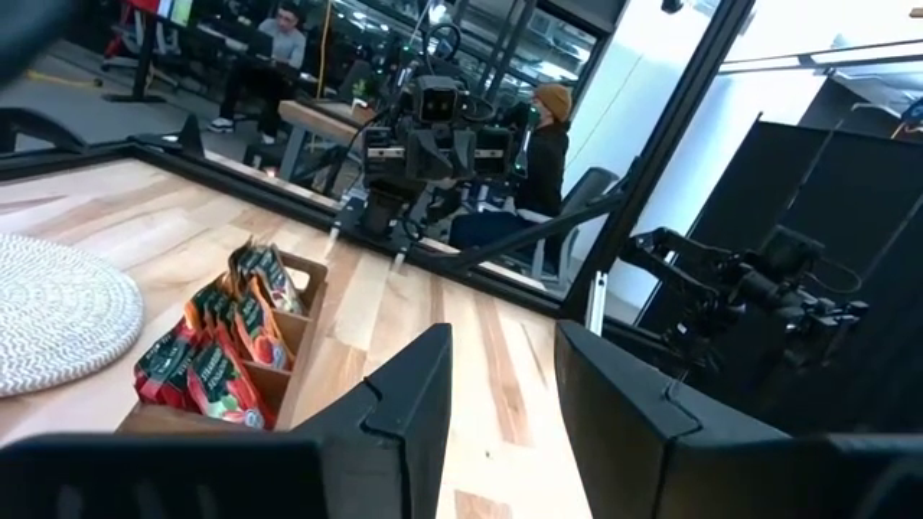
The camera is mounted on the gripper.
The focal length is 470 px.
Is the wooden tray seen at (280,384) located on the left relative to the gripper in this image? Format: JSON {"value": true}
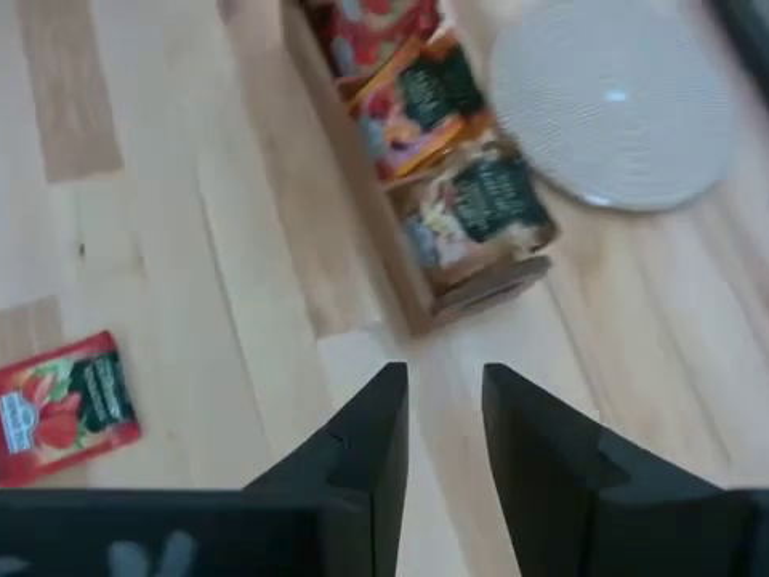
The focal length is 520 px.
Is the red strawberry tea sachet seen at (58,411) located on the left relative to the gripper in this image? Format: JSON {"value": true}
